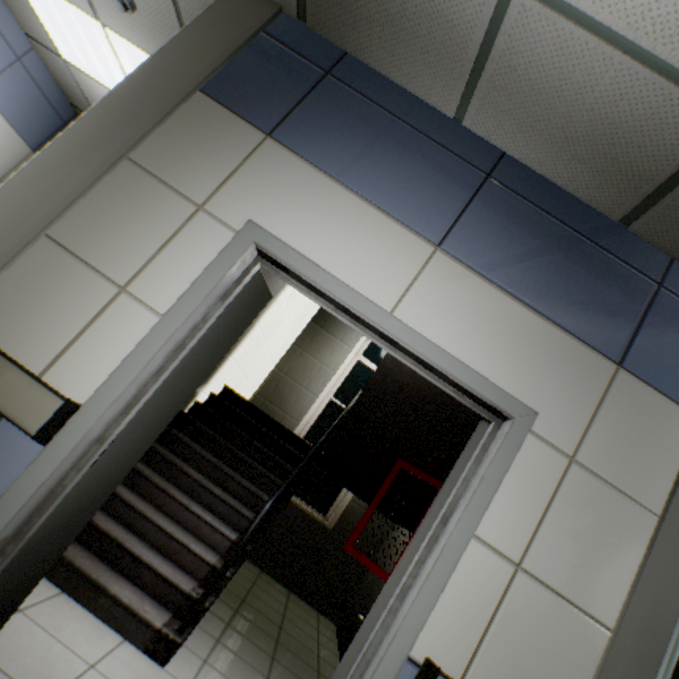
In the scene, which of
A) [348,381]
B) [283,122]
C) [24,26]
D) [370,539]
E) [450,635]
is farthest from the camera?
[348,381]

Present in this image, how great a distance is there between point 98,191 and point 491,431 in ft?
6.82

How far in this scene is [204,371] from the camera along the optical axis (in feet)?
8.81

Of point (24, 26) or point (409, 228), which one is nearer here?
point (409, 228)

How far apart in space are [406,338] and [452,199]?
775 mm

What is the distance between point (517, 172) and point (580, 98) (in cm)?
52

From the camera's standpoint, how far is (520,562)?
201 cm

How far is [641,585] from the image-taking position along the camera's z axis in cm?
197

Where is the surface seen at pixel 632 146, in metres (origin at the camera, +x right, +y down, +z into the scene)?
(1.27, -0.84, 2.04)

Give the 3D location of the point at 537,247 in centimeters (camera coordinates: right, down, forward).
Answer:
(98, -46, 238)

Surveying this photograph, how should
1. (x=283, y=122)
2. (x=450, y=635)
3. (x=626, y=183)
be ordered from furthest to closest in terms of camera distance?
(x=283, y=122) → (x=626, y=183) → (x=450, y=635)

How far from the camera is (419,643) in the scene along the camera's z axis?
6.32 ft

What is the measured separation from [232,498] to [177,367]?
286 centimetres

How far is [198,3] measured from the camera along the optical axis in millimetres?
3102

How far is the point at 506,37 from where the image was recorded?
1995mm

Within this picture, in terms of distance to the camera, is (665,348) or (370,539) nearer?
(665,348)

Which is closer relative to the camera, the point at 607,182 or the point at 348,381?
the point at 607,182

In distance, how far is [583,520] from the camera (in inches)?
80.9

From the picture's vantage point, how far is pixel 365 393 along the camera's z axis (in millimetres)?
5335

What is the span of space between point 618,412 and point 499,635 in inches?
41.4

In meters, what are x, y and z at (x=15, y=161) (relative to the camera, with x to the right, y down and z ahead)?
(-3.71, -2.08, 6.12)

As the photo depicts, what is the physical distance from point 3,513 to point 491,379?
76.6 inches

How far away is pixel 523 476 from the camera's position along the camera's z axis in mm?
2095
